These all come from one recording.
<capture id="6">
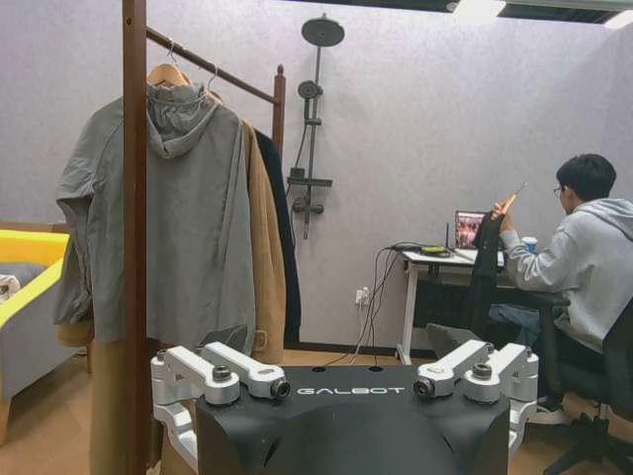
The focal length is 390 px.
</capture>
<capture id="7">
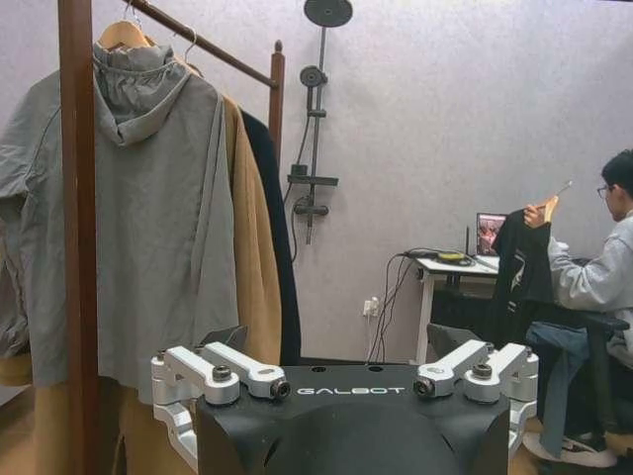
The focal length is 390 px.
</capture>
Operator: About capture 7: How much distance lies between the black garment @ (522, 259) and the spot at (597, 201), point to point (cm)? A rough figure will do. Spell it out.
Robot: one hundred eighteen centimetres
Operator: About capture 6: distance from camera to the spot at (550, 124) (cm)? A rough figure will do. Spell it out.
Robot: two hundred forty-one centimetres
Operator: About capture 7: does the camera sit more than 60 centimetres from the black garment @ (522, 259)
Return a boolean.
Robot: true
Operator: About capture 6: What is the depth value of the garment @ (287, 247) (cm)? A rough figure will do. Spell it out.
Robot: one hundred fourteen centimetres
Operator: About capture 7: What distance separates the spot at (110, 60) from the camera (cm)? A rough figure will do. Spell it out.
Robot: seventy-two centimetres
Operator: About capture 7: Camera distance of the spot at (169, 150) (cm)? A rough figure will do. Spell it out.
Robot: seventy-two centimetres
